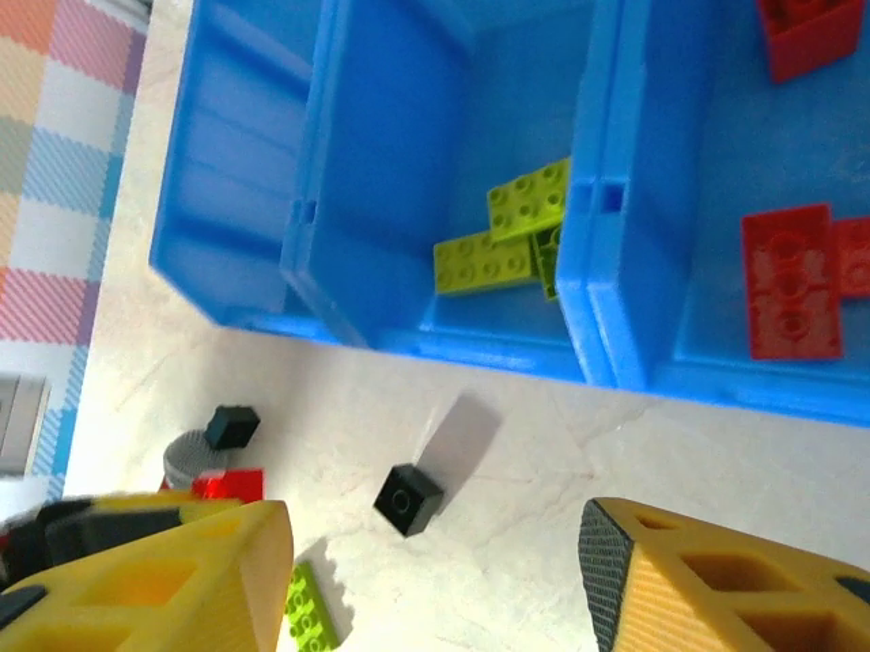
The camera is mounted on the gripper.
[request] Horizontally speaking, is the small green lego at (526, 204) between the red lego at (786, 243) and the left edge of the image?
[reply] Yes.
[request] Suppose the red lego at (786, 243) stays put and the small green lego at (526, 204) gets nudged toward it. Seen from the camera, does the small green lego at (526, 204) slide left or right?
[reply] Right.
